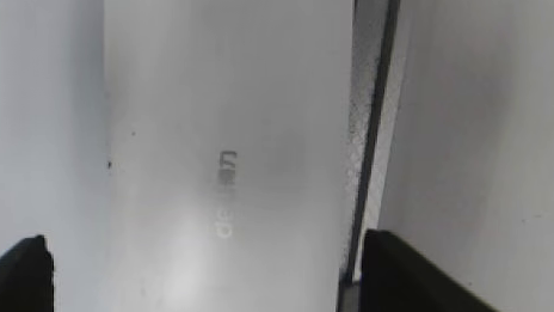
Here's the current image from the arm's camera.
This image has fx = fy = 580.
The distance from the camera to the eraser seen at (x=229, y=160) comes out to 14 centimetres.
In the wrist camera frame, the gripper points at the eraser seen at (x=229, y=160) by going up.
